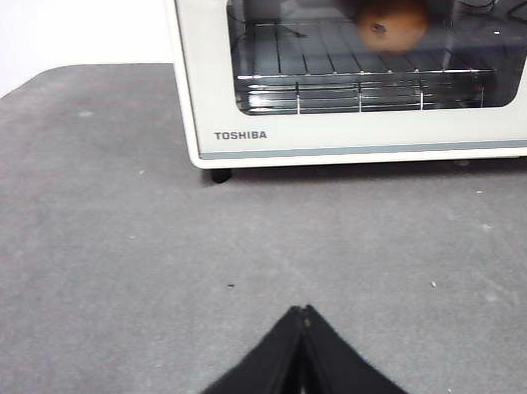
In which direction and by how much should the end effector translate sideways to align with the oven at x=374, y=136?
Right: 0.059 m.

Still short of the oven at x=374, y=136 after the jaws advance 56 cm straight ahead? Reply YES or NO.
NO.

